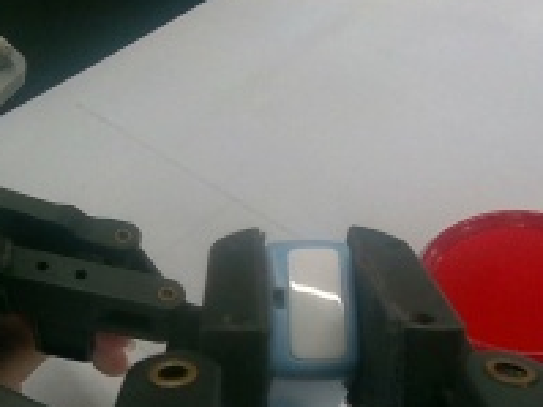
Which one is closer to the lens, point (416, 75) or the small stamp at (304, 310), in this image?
the small stamp at (304, 310)
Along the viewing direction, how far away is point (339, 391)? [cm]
~9.1 cm
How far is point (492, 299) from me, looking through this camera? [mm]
~226 mm
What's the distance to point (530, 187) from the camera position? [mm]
~285 mm
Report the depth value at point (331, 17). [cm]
~47.0 cm
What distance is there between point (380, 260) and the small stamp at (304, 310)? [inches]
~0.6 in
